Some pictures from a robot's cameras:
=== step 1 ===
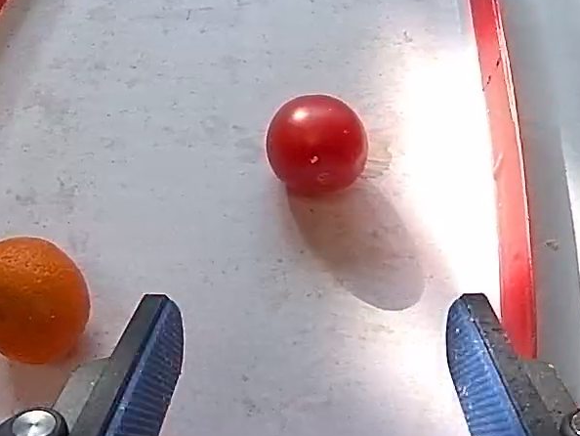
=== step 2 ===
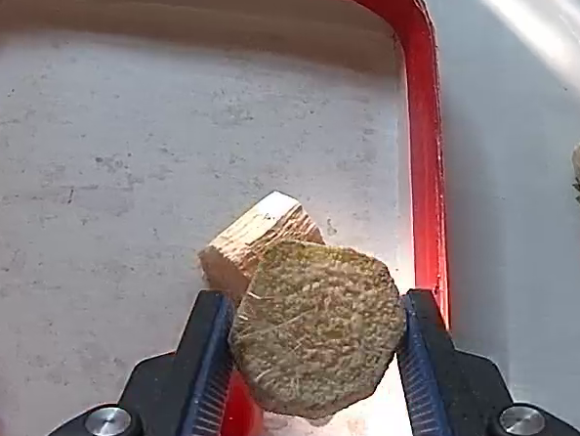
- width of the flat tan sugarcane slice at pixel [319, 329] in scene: 2.9 cm
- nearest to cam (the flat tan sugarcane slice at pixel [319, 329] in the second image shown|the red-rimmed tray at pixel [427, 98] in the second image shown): the flat tan sugarcane slice
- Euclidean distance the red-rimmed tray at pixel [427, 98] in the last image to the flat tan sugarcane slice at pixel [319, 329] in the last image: 13.2 cm
